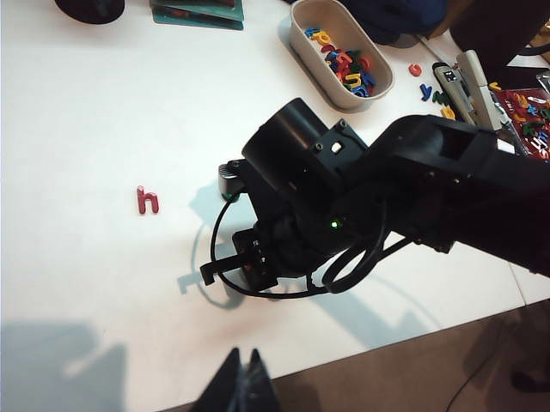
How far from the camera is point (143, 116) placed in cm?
47.6

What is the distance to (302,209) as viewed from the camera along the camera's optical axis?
0.281 meters

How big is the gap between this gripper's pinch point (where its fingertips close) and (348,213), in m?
0.165

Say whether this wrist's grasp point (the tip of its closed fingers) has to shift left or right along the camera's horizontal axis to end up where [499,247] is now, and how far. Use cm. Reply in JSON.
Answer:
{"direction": "right", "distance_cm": 12.3}

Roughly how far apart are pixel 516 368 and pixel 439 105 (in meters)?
1.124

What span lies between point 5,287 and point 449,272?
529 mm

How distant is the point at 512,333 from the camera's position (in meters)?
1.400

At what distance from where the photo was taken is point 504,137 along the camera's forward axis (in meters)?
0.704

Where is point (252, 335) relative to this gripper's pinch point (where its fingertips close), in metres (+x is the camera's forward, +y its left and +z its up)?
(0.329, 0.023, -0.101)

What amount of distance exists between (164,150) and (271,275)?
21.3 cm

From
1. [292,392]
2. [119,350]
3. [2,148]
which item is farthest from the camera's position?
[292,392]

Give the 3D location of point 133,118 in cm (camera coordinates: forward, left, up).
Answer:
(47.0, 17.9, 10.6)

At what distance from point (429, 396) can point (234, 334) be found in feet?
3.337

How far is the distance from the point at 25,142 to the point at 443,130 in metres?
0.413

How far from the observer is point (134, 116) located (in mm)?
472

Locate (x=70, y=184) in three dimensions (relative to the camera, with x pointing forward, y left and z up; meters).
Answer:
(0.416, 0.225, 0.024)

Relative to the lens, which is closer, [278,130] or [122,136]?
[278,130]

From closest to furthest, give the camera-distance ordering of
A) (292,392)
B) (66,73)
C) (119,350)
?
(119,350), (66,73), (292,392)

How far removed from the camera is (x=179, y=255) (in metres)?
0.428

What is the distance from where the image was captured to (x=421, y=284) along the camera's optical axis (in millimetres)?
529

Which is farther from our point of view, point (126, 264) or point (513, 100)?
point (513, 100)

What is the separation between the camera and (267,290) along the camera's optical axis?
44.9 cm

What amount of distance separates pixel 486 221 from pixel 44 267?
1.253ft

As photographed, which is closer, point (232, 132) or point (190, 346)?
point (190, 346)

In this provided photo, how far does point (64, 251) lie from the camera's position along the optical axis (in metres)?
0.390

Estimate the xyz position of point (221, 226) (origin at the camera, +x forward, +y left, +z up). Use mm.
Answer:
(458, 72, -23)

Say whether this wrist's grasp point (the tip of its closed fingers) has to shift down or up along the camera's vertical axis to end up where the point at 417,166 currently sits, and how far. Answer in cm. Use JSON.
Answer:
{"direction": "up", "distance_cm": 6.0}
